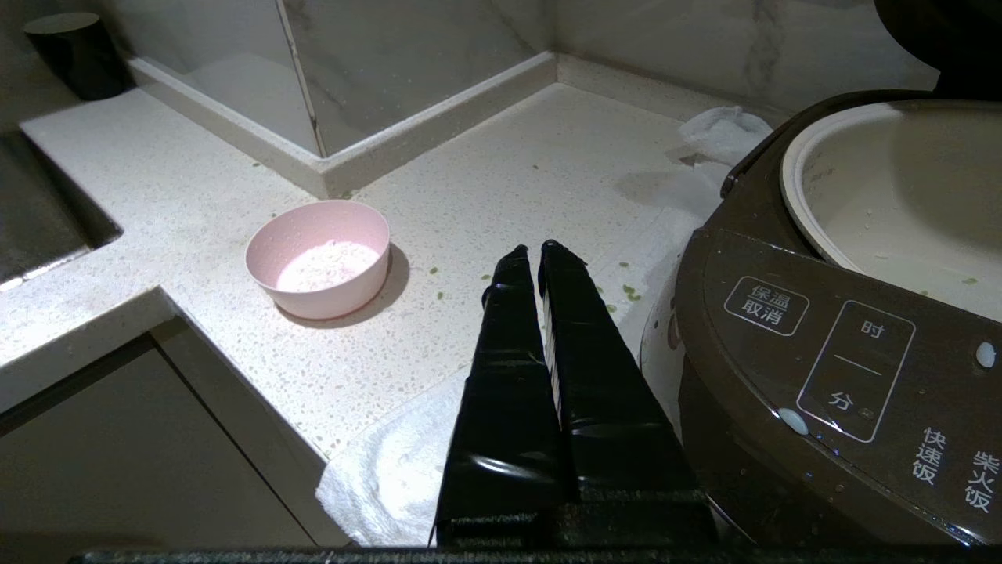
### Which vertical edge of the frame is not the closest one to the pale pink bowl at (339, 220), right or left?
Right

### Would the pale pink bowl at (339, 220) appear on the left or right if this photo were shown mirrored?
Right

